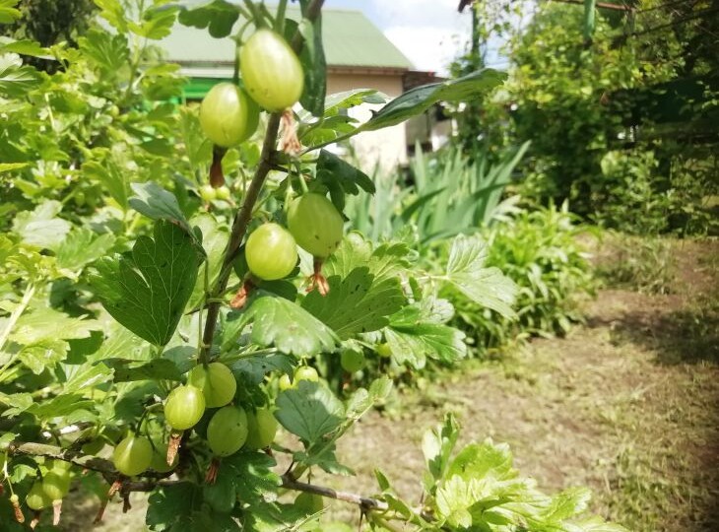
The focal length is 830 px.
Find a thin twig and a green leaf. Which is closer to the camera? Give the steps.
Thin twig: pixel (162, 480), depth ≈ 27.9 cm
Green leaf: pixel (434, 96), depth ≈ 23.4 cm
Comparison: 23.4 < 27.9
Closer: green leaf
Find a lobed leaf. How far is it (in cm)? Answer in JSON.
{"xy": [150, 283], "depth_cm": 25.3}
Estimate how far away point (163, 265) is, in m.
0.252
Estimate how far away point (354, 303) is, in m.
0.253
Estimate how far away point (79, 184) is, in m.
0.388
